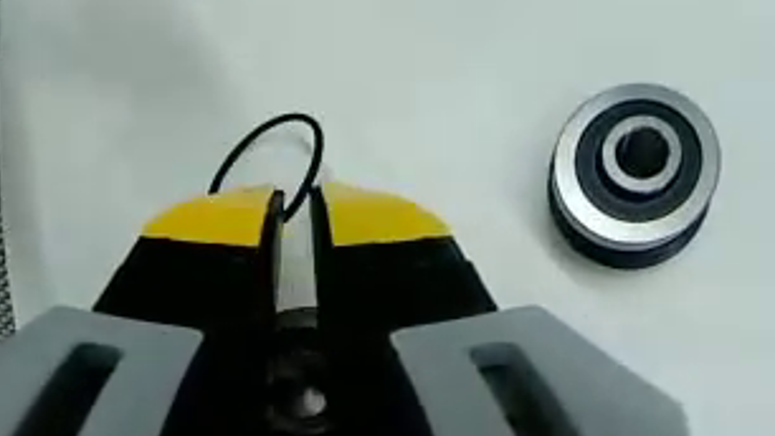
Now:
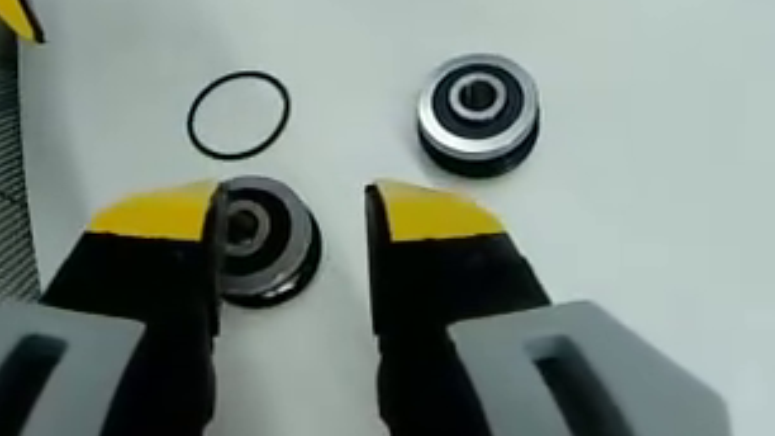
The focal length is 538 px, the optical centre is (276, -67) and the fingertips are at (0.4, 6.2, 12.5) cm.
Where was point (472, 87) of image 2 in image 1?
[633, 139]
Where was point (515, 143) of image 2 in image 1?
[685, 224]
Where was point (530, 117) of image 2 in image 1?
[707, 181]
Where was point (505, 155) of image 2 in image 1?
[670, 241]
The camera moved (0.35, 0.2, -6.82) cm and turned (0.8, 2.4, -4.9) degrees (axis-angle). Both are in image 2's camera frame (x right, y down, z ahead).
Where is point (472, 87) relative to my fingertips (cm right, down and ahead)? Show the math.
Same point in image 1: (633, 139)
Lens distortion: too large to triangulate
Estimated depth ≈ 16.7 cm
Right of the camera ≈ 6.6 cm
Down from the camera ≈ 5.2 cm
Offset = (right, down, depth) - fingertips = (6.6, 5.2, 16.7) - (0.4, 6.2, 12.5) = (6.2, -1.0, 4.2) cm
If I closed now, would that point be between the fingertips? no
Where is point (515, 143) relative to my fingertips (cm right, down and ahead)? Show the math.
Same point in image 1: (685, 224)
Lens distortion: too large to triangulate
Estimated depth ≈ 14.8 cm
Right of the camera ≈ 7.5 cm
Down from the camera ≈ 6.6 cm
Offset = (right, down, depth) - fingertips = (7.5, 6.6, 14.8) - (0.4, 6.2, 12.5) = (7.1, 0.4, 2.3) cm
If I closed now, would that point be between the fingertips? no
